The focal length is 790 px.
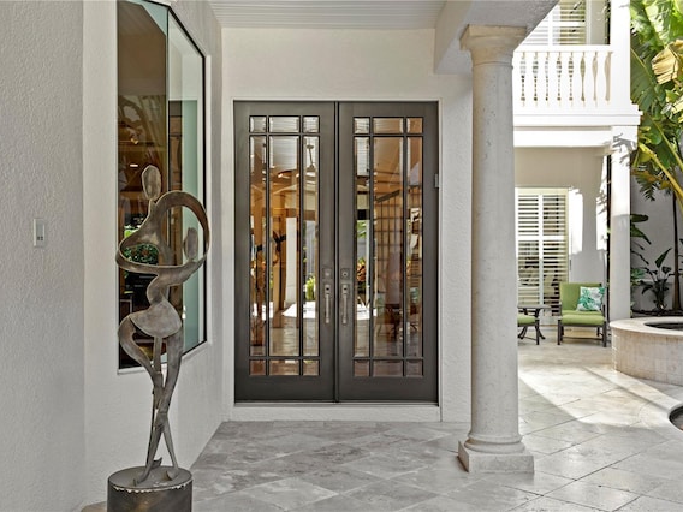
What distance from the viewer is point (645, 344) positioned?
8.59 meters

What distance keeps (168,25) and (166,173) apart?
0.89m

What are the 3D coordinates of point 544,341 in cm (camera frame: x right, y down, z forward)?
(310, 132, 1212)

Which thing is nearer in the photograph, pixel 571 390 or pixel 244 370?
pixel 244 370

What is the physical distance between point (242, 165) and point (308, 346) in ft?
5.29

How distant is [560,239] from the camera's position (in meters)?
13.2

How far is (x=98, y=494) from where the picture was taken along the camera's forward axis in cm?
414

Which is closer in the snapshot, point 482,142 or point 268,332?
point 482,142

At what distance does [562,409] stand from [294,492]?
3.35 meters

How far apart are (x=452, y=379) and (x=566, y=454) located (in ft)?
4.30

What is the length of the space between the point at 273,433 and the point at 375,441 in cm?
82

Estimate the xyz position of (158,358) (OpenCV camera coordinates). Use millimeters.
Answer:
(-781, 438, 3393)

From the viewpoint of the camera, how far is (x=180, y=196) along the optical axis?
11.4 ft

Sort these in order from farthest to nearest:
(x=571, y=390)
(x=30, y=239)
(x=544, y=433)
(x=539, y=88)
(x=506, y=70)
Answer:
(x=539, y=88) > (x=571, y=390) > (x=544, y=433) > (x=506, y=70) > (x=30, y=239)

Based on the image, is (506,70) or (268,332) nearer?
(506,70)

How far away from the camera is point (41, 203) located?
11.7ft

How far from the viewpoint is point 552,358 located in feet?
33.8

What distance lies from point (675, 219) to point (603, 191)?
1.55 metres

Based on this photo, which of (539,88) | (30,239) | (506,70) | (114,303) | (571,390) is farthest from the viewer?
(539,88)

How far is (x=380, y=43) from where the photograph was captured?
6.54 metres

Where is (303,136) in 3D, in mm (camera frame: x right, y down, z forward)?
(-316, -1000, 6637)

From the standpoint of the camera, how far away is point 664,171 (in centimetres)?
1143

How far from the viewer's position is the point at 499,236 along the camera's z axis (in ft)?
16.9
